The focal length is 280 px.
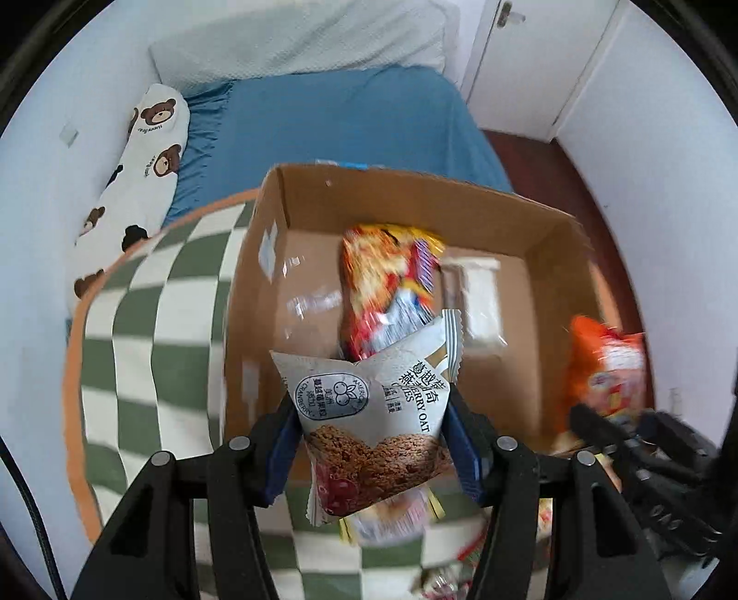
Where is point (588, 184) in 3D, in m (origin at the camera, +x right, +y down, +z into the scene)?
(1.594, -0.949, 1.484)

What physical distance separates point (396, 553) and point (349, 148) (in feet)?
3.44

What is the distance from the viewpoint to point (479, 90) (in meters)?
1.31

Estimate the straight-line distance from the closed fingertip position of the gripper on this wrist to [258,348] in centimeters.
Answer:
14.4

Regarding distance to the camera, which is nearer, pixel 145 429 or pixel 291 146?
pixel 145 429

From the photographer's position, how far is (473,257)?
0.34 m

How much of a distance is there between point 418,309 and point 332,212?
13.5 cm

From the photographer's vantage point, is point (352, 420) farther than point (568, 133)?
No

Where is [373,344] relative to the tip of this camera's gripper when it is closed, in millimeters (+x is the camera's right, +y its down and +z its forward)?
(0, -5, 130)

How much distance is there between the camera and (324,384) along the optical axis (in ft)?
0.31

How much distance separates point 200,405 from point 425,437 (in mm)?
260

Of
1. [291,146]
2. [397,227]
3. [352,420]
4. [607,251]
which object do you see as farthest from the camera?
[607,251]

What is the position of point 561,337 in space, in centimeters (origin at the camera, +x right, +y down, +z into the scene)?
(22.5, 3.0, 28.4)

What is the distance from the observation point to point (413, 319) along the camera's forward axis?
0.27m

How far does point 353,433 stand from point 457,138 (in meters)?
1.09

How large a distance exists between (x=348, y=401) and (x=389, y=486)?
0.04 metres

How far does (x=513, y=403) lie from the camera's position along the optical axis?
0.30 m

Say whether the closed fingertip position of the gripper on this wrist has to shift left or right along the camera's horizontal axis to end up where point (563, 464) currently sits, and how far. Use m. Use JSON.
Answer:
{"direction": "right", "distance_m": 0.059}

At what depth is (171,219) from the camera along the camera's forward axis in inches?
28.78

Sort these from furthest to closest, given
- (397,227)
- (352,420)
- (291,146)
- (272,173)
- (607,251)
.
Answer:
1. (607,251)
2. (291,146)
3. (397,227)
4. (272,173)
5. (352,420)

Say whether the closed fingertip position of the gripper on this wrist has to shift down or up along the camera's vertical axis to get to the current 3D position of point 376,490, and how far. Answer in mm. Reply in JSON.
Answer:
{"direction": "down", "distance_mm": 34}

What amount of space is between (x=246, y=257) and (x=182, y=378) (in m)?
0.17

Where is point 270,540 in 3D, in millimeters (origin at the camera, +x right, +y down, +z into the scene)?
(-119, 264, 232)

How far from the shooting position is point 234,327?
0.613 ft

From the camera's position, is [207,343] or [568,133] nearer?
[207,343]

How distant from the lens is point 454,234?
1.030 ft

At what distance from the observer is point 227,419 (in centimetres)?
16.3
